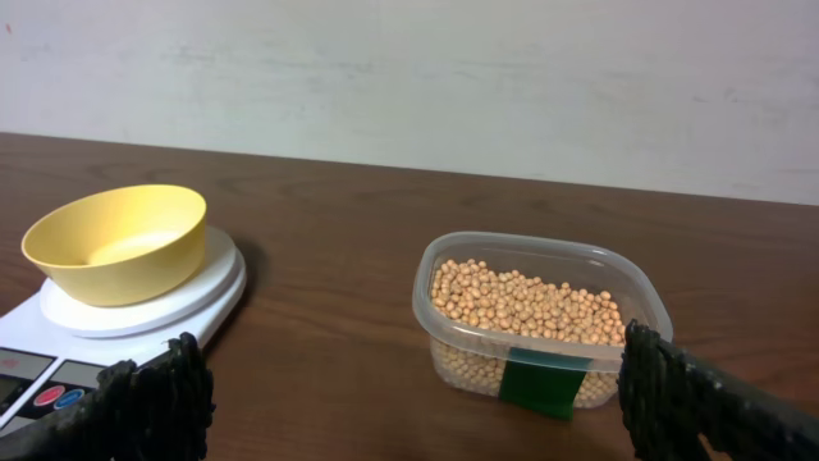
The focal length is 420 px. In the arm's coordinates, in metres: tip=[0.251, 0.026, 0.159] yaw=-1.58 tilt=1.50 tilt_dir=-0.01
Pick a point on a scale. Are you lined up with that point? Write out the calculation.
Scale: at (67, 338)
Spot straight below the gripper: below the picture
Error right in the picture: about -0.237 m
Error up in the picture: about 0.152 m
Picture right, in the arm's axes = (cos(yaw), sin(yaw)) = (cos(-1.58), sin(-1.58)) = (-0.009, -1.000)
Picture up, in the arm's axes = (-sin(yaw), cos(yaw)) = (1.000, -0.009)
Move = error right * picture right + error up * picture up = -0.237 * (-0.009, -1.000) + 0.152 * (1.000, -0.009) = (0.154, 0.236) m
Goal = tip + move = (0.251, 0.026) + (0.154, 0.236) = (0.405, 0.262) m
Distance to move = sqrt(0.154^2 + 0.236^2) = 0.282 m
Lined up (within 0.02 m)? 0.282 >= 0.02, so no
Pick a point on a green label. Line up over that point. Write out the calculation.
Green label: at (539, 386)
Spot straight below the gripper: below the picture
Error right in the picture: about 0.087 m
Error up in the picture: about 0.114 m
Picture right, in the arm's axes = (cos(yaw), sin(yaw)) = (cos(-1.58), sin(-1.58)) = (-0.009, -1.000)
Picture up, in the arm's axes = (-sin(yaw), cos(yaw)) = (1.000, -0.009)
Move = error right * picture right + error up * picture up = 0.087 * (-0.009, -1.000) + 0.114 * (1.000, -0.009) = (0.113, -0.088) m
Goal = tip + move = (0.251, 0.026) + (0.113, -0.088) = (0.364, -0.062) m
Distance to move = sqrt(0.113^2 + (-0.088)^2) = 0.143 m
Lined up before moving (within 0.02 m)? 0.143 >= 0.02, so no
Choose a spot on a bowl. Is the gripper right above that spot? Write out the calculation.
Bowl: at (115, 245)
Spot straight below the gripper: below the picture
Error right in the picture: about -0.241 m
Error up in the picture: about 0.229 m
Picture right, in the arm's axes = (cos(yaw), sin(yaw)) = (cos(-1.58), sin(-1.58)) = (-0.009, -1.000)
Picture up, in the arm's axes = (-sin(yaw), cos(yaw)) = (1.000, -0.009)
Move = error right * picture right + error up * picture up = -0.241 * (-0.009, -1.000) + 0.229 * (1.000, -0.009) = (0.231, 0.239) m
Goal = tip + move = (0.251, 0.026) + (0.231, 0.239) = (0.482, 0.265) m
Distance to move = sqrt(0.231^2 + 0.239^2) = 0.332 m
Lined up (within 0.02 m)? 0.332 >= 0.02, so no
